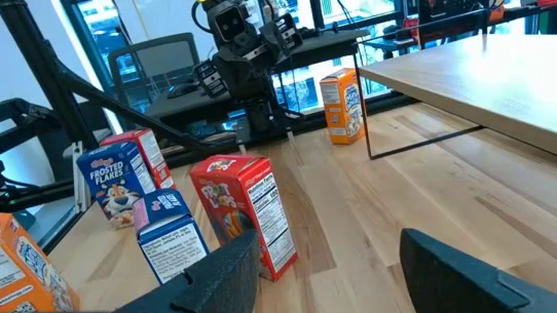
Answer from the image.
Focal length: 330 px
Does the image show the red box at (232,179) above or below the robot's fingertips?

Above.

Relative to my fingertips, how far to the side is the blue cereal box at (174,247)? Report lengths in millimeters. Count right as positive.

-102

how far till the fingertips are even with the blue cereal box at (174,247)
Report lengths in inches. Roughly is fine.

4

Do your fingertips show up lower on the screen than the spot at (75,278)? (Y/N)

N.

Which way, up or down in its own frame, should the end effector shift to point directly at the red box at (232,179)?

down

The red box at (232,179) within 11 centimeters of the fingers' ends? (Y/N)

N.

